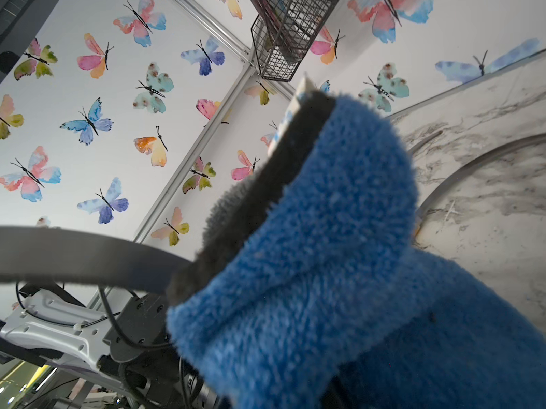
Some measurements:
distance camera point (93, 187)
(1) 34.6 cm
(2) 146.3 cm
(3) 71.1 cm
(3)
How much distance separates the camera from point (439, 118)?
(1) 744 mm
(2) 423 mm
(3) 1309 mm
(2)
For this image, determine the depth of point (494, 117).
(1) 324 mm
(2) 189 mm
(1)
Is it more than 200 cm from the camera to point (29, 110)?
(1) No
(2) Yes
(1)
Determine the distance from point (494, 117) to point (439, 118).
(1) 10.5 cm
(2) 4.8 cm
(1)
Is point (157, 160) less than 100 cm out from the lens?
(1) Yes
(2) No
(1)
